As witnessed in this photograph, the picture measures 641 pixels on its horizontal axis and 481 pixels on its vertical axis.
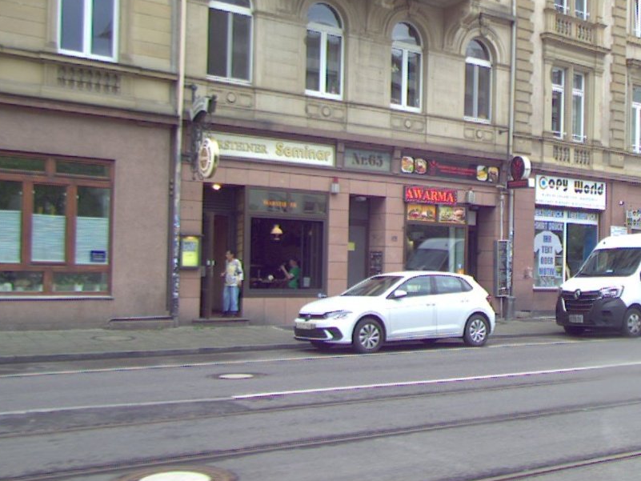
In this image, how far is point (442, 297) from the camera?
14841 millimetres

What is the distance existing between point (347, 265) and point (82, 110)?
26.0ft

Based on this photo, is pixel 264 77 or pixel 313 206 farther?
pixel 313 206

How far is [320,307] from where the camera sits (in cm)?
1386

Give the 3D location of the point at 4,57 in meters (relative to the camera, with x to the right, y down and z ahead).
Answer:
(-5.86, -3.30, 15.75)

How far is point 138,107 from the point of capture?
16.8 m

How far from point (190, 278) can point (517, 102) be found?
10549 millimetres

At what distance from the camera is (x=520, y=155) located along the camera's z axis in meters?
20.6

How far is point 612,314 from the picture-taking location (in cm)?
1719

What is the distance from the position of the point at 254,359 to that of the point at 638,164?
57.9 feet

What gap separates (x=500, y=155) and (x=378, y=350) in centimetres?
1031

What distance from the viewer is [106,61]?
16.5 m

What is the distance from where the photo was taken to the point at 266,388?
28.9 ft

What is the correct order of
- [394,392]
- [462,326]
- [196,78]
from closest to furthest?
[394,392] → [462,326] → [196,78]

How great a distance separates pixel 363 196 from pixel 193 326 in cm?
607

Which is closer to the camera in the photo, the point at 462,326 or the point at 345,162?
the point at 462,326

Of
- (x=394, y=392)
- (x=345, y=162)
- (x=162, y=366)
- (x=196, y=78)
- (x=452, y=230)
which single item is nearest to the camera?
(x=394, y=392)

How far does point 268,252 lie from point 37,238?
7415 mm

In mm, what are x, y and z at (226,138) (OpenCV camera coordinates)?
(-2023, -2155, 17854)

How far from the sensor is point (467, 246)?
880 inches

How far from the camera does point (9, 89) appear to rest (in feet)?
50.9

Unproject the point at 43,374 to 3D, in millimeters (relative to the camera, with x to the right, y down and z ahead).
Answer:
(-3384, 1608, 10216)

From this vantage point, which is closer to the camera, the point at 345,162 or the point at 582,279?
the point at 582,279
